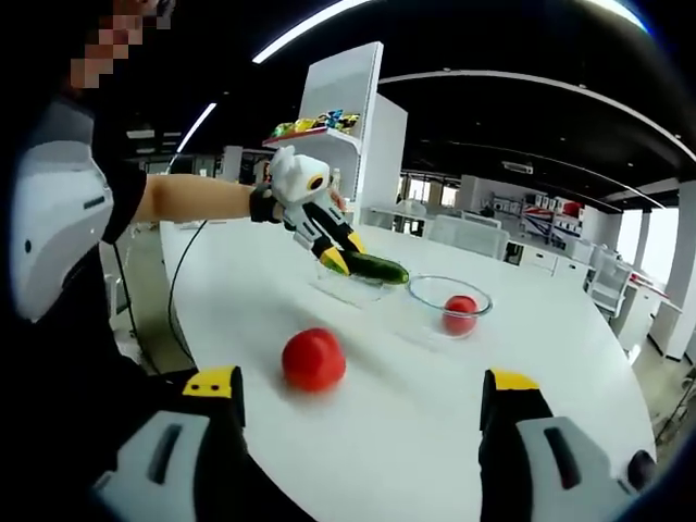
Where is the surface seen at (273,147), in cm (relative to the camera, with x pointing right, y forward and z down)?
(-66.1, 145.3, -84.3)

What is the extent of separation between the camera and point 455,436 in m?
0.181

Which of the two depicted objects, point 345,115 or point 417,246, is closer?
point 417,246

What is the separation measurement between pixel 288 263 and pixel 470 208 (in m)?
6.703

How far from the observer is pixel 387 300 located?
49.4 cm

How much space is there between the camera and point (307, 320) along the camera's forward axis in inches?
15.19

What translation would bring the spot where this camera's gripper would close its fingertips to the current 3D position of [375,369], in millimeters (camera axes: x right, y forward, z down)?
(6, 161, 92)

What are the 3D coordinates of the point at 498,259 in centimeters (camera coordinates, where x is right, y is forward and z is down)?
(71.9, 106.7, -1.1)

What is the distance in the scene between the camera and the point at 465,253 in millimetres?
1049

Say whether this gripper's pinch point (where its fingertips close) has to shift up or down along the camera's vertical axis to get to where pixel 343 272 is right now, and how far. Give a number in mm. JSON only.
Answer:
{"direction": "up", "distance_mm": 39}

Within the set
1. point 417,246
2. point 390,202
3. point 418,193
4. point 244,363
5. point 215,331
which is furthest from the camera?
point 418,193

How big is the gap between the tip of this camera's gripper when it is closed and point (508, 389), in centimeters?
7.5

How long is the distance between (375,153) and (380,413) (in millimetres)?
3375

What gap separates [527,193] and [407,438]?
7653 millimetres

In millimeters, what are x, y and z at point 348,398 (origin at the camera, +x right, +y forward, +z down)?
(-17, 234, 160)

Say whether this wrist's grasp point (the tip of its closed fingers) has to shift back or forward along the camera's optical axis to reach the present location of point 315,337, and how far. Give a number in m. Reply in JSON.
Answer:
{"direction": "forward", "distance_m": 0.110}

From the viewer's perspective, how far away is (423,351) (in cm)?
33.3

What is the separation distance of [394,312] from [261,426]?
327 millimetres

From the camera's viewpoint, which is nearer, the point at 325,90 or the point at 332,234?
the point at 332,234

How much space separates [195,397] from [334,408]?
193 millimetres

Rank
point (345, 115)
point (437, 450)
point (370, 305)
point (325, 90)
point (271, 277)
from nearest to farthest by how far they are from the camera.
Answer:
point (437, 450) < point (370, 305) < point (271, 277) < point (345, 115) < point (325, 90)

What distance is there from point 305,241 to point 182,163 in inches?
298.75

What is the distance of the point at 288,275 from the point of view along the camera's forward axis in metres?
0.559

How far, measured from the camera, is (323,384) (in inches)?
8.52

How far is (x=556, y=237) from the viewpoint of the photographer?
5.363m

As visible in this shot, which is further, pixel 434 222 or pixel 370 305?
pixel 434 222

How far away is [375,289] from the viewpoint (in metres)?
0.536
